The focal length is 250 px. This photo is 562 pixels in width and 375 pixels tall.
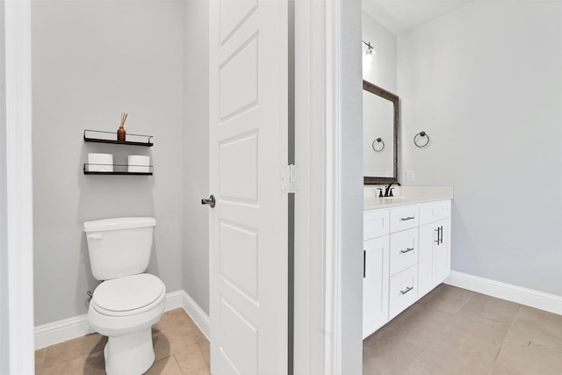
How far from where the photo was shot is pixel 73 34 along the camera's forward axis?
5.33 feet

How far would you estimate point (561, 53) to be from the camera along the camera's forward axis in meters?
1.88

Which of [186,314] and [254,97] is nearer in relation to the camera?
[254,97]

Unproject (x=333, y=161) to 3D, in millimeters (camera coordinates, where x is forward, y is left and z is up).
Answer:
(790, -164, 83)

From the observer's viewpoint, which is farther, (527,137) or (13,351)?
(527,137)

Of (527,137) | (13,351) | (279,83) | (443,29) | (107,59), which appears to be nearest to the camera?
(13,351)

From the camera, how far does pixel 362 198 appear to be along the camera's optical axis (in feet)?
2.93

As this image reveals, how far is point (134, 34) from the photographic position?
1841 millimetres

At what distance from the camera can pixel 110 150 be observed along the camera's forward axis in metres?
1.76

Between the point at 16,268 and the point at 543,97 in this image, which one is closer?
the point at 16,268

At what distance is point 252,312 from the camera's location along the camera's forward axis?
3.28ft

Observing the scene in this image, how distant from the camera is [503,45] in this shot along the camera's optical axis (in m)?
2.16

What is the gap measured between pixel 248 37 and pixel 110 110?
1304mm

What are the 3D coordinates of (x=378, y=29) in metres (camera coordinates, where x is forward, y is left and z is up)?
(2.60, -1.01, 1.64)

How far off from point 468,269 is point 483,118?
4.57 ft

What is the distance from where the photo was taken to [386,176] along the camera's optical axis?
263cm

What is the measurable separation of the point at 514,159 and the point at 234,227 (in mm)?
2420

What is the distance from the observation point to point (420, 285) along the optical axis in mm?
1883

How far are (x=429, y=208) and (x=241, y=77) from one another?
1800 millimetres

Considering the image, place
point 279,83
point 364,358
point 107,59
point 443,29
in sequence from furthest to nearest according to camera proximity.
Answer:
point 443,29, point 107,59, point 364,358, point 279,83

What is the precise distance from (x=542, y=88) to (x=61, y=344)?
12.8ft

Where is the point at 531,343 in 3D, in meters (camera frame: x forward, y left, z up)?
(1.56, -1.56, -0.97)

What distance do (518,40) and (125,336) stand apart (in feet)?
11.4
